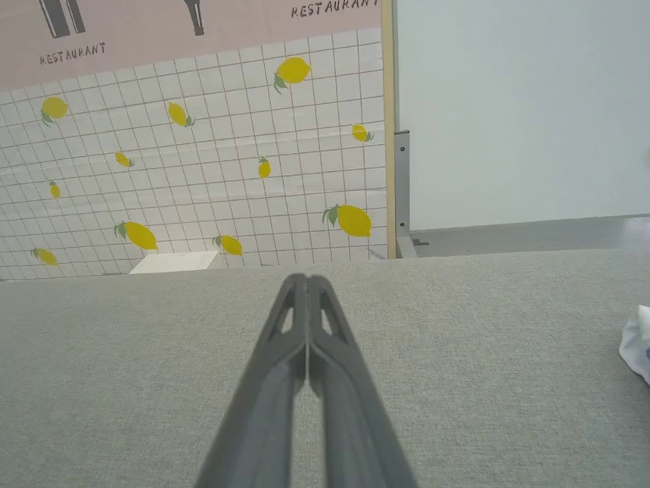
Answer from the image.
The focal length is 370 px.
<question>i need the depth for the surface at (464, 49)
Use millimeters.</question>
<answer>Its depth is about 892 millimeters.</answer>
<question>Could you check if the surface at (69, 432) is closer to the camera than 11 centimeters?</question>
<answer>no</answer>
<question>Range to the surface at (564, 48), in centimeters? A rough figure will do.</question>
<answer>The surface at (564, 48) sits about 88 centimeters away.</answer>
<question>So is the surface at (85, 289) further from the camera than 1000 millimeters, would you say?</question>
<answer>no</answer>
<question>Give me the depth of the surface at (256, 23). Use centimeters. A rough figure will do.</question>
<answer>The surface at (256, 23) sits about 74 centimeters away.</answer>
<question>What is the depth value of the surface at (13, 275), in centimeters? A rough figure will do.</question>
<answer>That's 107 centimeters.</answer>
